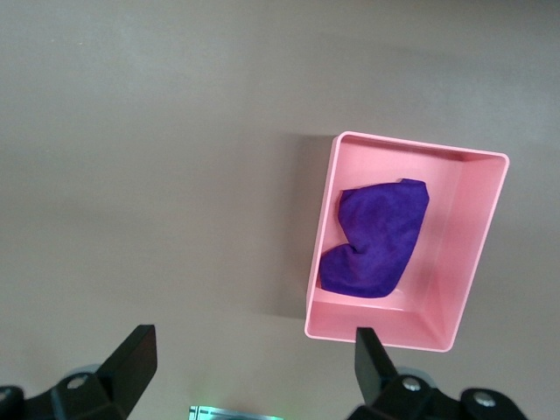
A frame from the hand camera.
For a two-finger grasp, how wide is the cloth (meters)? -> around 0.135 metres
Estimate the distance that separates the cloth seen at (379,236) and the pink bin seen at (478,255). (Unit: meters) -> around 0.145 metres
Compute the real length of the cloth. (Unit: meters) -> around 0.212 metres
